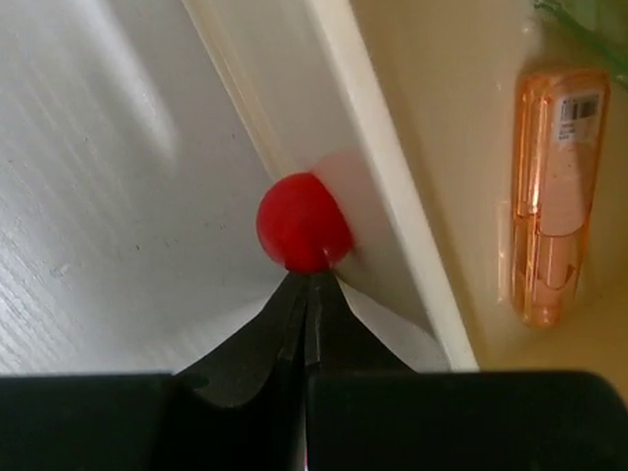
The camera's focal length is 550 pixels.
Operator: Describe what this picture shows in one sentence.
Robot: A dark gripper is at a rounded red object beside the pale wall of an open container, which has an orange see-through bottle and something green inside it.
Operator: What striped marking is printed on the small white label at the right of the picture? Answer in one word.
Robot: Barcode
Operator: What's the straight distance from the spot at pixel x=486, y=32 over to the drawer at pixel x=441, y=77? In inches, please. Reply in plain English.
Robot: 0.7 inches
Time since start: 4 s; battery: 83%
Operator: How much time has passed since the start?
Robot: 4 seconds
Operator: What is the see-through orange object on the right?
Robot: It looks like a small plastic bottle.
